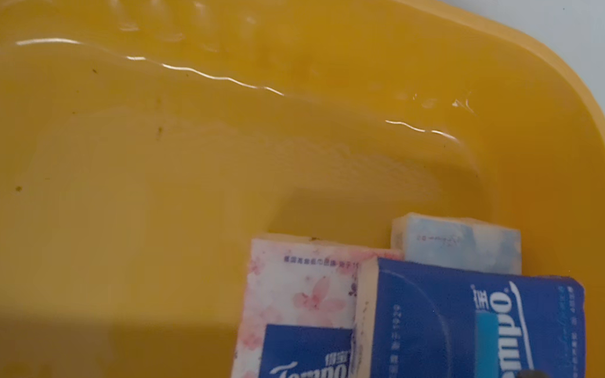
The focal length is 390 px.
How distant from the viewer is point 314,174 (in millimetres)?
173

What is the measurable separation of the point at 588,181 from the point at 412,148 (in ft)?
0.250

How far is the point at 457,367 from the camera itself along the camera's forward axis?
116 millimetres

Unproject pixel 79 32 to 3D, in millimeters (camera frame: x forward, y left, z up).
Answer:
(167, 83, 57)

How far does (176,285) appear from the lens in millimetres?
161

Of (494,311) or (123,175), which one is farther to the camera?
(123,175)

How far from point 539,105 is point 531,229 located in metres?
0.052

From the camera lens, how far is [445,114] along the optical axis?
0.177 meters

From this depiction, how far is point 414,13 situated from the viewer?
13.0 cm

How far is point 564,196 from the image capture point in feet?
0.467

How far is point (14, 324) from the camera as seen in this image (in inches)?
6.12

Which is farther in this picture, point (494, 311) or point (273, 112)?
point (273, 112)

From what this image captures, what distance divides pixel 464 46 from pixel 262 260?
0.340ft

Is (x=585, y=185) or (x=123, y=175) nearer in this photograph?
(x=585, y=185)

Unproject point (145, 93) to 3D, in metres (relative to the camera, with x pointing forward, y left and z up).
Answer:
(0.169, 0.060, 0.036)

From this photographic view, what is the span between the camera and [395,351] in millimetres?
116

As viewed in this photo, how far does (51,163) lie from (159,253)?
49 millimetres
